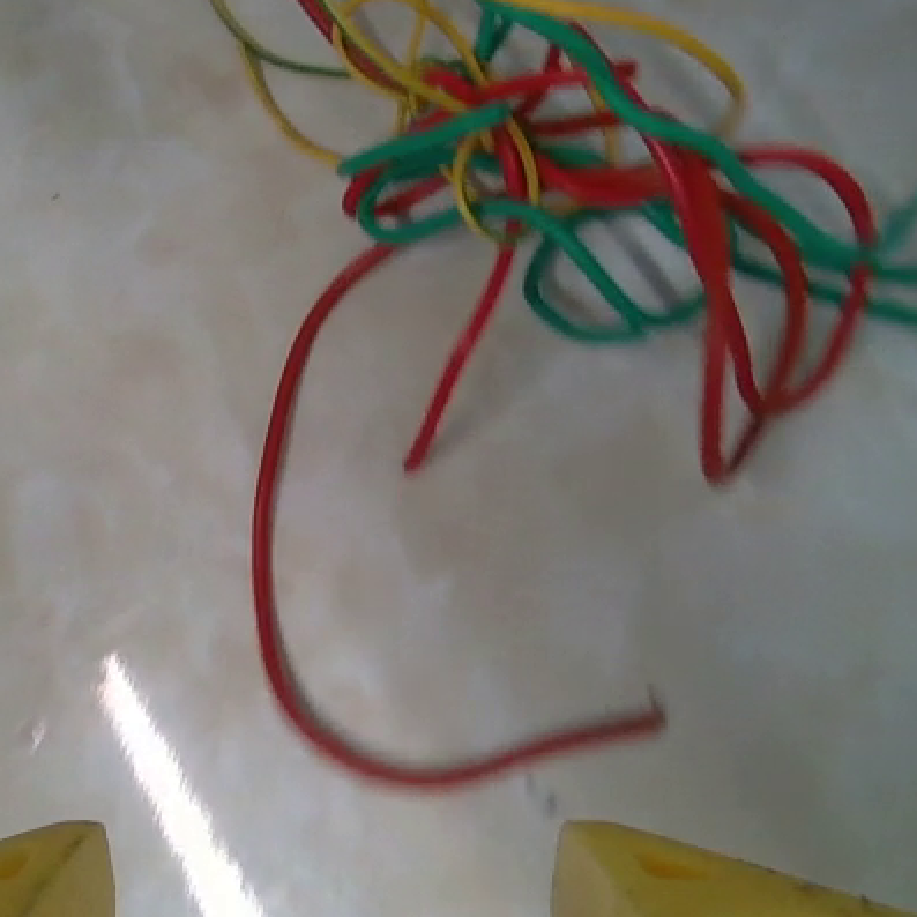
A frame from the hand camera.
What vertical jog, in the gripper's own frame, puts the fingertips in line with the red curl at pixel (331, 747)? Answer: down by 44 millimetres
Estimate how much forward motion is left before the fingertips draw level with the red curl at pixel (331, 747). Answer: roughly 73 millimetres
